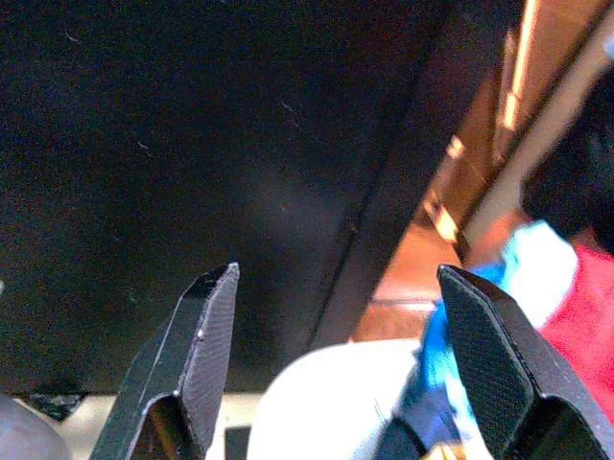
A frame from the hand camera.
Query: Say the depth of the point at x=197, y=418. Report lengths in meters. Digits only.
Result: 0.074
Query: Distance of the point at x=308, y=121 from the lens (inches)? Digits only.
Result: 17.2
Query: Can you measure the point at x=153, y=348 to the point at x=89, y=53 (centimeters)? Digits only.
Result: 38.4
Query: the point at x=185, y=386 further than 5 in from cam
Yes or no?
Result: No.
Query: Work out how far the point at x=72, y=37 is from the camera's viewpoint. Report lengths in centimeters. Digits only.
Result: 35.4
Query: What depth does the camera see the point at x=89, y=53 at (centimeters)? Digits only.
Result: 36.4
